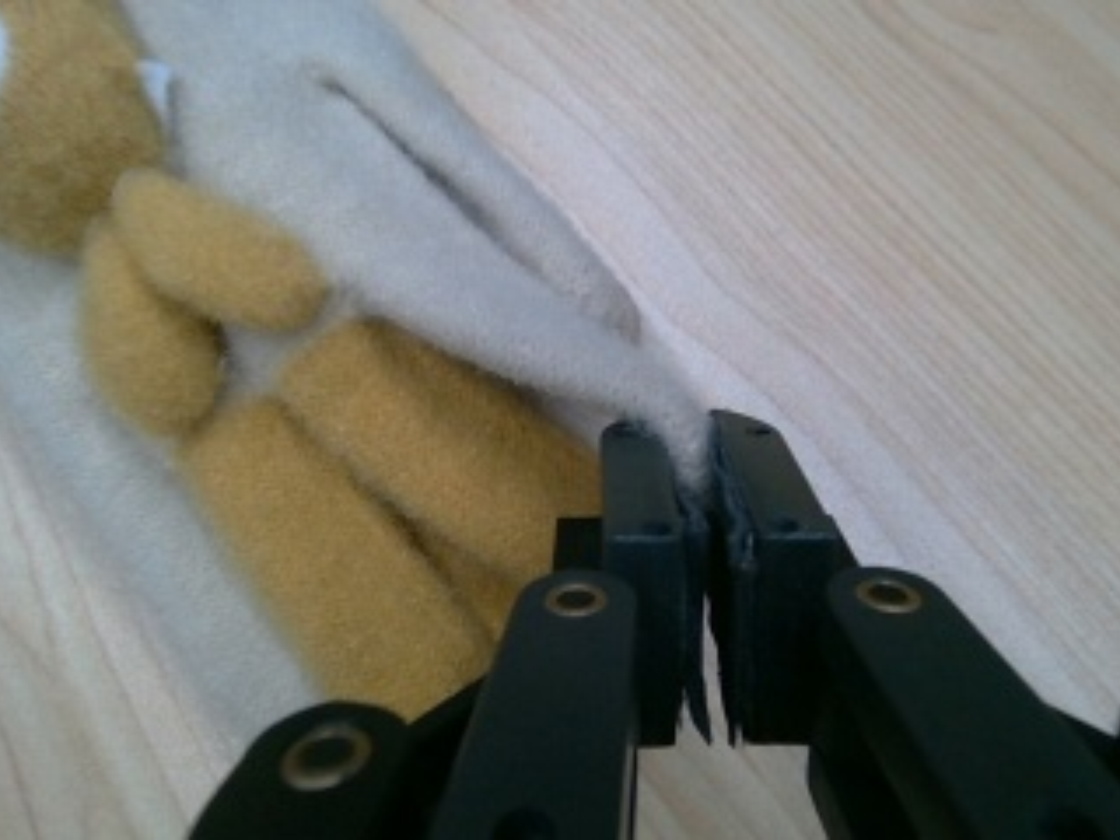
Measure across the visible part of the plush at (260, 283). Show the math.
Physical span ≈ 7.5 cm
Endpoints: (34, 452), (470, 128)
Span in pixels = sqrt((470 - 34)^2 + (452 - 128)^2) = 543 px
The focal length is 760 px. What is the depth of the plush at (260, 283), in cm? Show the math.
Depth = focal length * physical span / span in pixels = 760 * 7.5 / 543 = 10.5 cm
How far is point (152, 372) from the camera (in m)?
0.094
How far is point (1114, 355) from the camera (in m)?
0.159
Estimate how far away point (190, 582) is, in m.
0.096
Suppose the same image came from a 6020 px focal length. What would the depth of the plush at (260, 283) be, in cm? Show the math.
Depth = focal length * physical span / span in pixels = 6020 * 7.5 / 543 = 83.1 cm
